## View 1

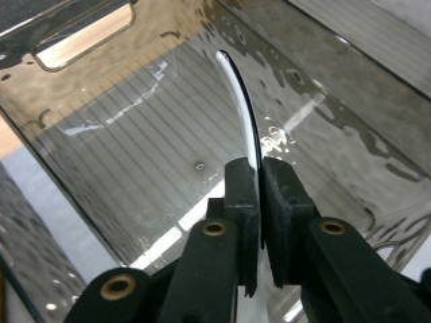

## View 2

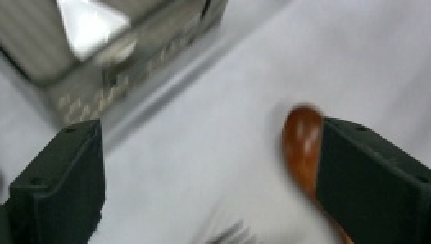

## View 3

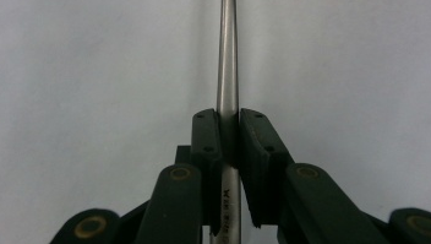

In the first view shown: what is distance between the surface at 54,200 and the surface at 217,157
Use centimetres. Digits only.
13
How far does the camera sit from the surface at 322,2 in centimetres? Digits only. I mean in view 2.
31
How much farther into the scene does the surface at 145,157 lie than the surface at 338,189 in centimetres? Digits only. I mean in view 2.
13
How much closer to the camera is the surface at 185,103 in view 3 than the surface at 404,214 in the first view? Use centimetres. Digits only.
6
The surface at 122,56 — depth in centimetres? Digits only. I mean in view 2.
18
